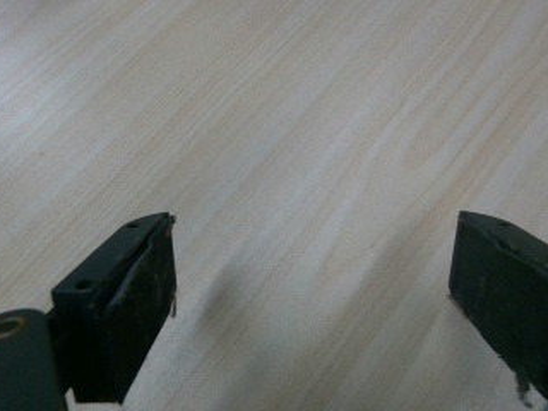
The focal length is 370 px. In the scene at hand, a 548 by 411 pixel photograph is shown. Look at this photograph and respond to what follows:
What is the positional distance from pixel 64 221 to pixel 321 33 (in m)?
0.13

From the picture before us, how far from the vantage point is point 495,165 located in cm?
12.7

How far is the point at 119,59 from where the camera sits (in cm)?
16.5

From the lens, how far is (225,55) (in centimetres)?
15.8

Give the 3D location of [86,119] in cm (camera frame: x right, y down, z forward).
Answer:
(-7.7, -3.6, 15.5)

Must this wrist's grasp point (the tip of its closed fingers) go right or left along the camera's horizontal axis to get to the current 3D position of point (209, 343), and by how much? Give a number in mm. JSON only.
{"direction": "left", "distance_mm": 33}

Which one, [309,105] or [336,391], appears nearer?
[336,391]

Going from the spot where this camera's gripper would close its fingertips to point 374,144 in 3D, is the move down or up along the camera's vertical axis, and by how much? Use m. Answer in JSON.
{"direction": "up", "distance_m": 0.030}

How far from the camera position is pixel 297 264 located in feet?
0.40

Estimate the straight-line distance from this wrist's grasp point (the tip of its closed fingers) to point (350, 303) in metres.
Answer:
0.03

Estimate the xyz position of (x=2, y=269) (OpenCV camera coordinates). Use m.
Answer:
(-0.098, 0.023, 0.136)

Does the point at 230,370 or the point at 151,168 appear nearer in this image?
the point at 230,370

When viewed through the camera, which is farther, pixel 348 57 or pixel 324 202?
pixel 348 57

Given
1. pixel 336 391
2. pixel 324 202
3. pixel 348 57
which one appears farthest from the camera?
pixel 348 57

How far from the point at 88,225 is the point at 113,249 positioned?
0.222 feet

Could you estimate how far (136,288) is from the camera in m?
0.08

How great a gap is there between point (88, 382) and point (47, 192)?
0.329ft

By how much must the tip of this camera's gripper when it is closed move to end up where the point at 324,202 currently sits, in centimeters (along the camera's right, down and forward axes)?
(0.5, -0.8, 1.6)

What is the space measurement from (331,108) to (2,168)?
0.437 feet

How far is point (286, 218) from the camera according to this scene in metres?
0.13

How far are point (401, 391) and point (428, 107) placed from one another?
0.324 ft

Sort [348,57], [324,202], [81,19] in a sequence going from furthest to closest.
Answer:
[81,19]
[348,57]
[324,202]

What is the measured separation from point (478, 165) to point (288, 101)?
73 mm

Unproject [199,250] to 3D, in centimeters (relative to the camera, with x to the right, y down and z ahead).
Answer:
(-2.6, 1.6, 12.9)

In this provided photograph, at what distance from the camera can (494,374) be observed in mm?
105

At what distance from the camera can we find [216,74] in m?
0.16

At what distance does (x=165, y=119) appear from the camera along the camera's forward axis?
150 mm
